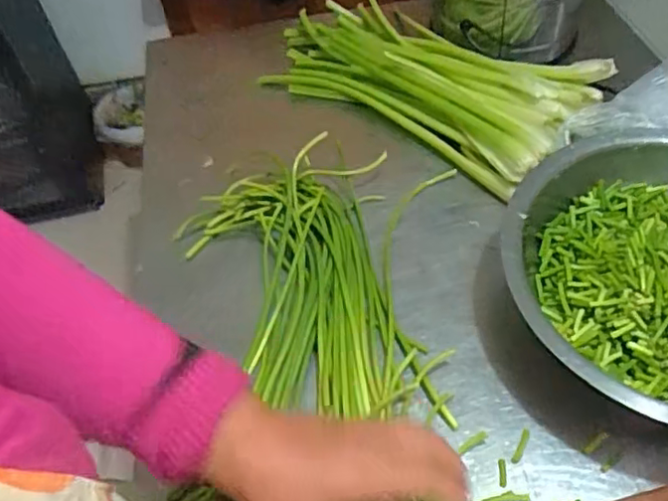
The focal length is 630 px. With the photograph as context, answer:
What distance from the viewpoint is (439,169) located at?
83.3 centimetres

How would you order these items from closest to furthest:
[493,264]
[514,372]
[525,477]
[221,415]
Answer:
[221,415], [525,477], [514,372], [493,264]

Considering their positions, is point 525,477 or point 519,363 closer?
point 525,477

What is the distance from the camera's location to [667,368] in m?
0.553

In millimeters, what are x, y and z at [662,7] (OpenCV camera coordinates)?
(460, -342, 824)

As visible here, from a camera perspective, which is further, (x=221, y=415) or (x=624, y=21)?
(x=624, y=21)

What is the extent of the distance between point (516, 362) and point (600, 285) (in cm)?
11.7

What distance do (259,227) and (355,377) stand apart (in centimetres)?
23.8

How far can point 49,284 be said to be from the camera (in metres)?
0.384

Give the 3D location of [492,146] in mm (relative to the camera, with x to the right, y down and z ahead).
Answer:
(213, -139, 819)

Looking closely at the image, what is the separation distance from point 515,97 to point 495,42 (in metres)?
0.163

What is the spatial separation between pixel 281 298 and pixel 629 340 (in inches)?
14.43

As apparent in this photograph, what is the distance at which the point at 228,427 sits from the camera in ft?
1.317

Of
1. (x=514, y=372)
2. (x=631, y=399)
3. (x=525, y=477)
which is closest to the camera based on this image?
(x=631, y=399)

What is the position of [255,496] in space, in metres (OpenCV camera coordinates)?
(-0.046, 0.151, 0.398)

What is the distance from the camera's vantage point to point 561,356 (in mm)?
527

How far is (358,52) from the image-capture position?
95.1 centimetres

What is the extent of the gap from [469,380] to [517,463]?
0.096 metres

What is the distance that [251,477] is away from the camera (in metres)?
0.398

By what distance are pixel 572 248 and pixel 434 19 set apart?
55.8 cm

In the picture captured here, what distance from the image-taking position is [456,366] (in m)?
0.641

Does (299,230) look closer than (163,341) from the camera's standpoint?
No

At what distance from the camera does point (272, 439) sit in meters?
0.409
